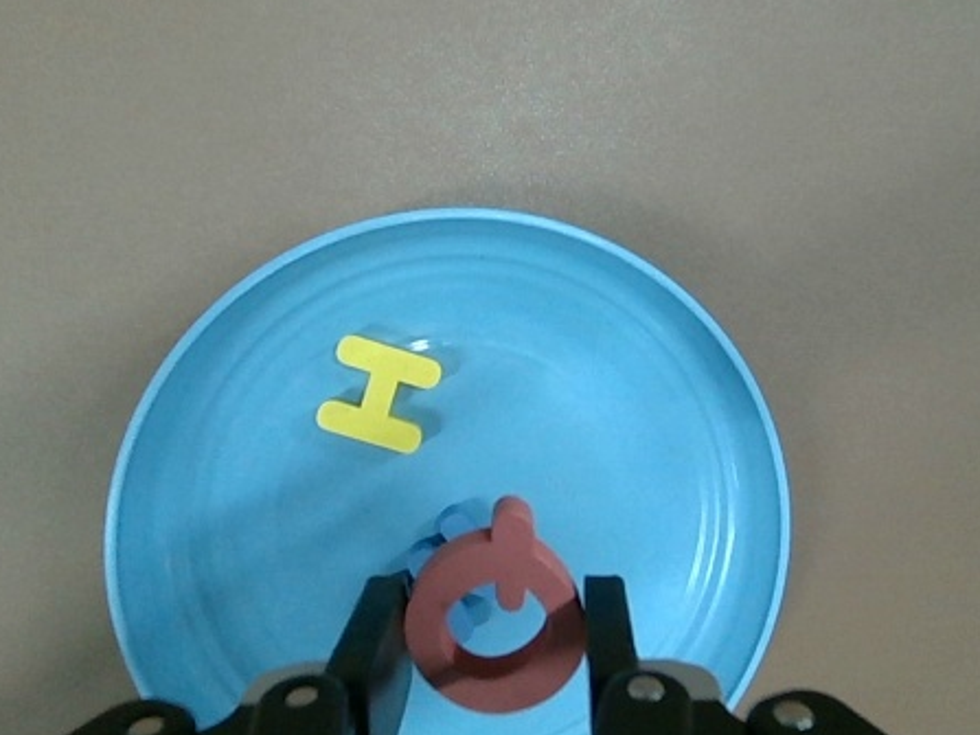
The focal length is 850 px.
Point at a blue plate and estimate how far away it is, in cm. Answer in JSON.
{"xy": [593, 398], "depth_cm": 26.6}
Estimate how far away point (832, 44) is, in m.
0.27
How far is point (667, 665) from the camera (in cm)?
13.8
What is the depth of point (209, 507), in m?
0.25
